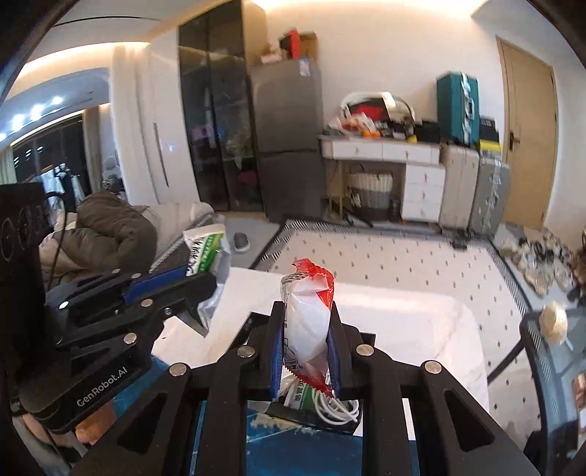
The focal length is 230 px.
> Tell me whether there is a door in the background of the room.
Yes, there is a door at the right side of the background.
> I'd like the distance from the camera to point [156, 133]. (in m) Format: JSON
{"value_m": 1.73}
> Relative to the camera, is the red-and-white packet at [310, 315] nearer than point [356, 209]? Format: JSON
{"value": true}
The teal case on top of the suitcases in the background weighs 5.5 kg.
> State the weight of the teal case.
The teal case weighs 5.5 kg.
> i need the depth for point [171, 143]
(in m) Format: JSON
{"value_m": 1.78}
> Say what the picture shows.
The picture shows two black robot arms holding packets over a white work surface with a black box on it, in a furnished room.
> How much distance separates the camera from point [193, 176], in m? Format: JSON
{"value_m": 1.95}
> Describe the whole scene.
A black robotic gripper holds a red-and-white packet above a black box containing a few items, including a white coiled cable, on a white surface. A second black robot arm on the left holds a white and green packet. Behind them is a bright room with a white desk, suitcases, tall dark cabinets and a patterned mat on the floor.
